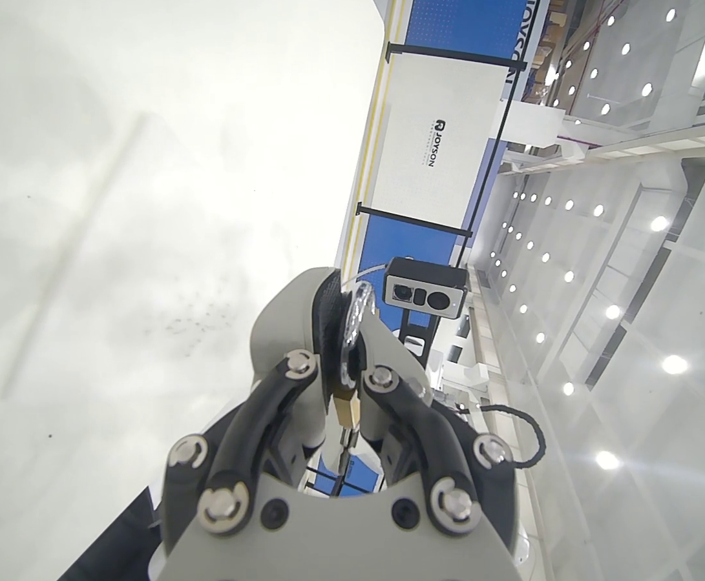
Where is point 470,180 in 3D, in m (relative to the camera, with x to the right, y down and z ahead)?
(1.111, -1.034, 2.926)

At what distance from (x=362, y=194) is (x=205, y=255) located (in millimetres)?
3159

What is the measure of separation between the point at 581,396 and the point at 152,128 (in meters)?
6.44

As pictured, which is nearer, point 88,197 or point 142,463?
point 88,197

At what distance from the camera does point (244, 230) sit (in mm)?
347

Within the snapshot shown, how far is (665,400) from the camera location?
144.85 inches

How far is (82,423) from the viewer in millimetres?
215

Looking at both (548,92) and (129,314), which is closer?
(129,314)

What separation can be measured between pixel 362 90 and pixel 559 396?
21.249 feet

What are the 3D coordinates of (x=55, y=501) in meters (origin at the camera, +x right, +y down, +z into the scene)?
(-0.227, 0.161, 0.208)

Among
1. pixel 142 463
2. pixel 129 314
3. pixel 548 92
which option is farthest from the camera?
pixel 548 92

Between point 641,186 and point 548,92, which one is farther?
point 548,92

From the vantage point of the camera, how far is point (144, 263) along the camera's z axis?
0.751 feet

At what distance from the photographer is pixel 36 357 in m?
0.17

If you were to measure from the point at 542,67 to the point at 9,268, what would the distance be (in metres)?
9.07

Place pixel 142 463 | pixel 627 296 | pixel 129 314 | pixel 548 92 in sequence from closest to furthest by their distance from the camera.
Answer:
pixel 129 314, pixel 142 463, pixel 627 296, pixel 548 92

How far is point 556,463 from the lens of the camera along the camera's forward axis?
508.4cm

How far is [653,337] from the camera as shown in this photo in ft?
13.16

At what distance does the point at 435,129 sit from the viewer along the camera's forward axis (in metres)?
2.88

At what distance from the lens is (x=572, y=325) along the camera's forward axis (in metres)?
5.47

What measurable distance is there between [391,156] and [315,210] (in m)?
2.87

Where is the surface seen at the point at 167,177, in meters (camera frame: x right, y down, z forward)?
(-0.138, -0.084, 0.226)

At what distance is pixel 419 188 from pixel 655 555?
5.29 m
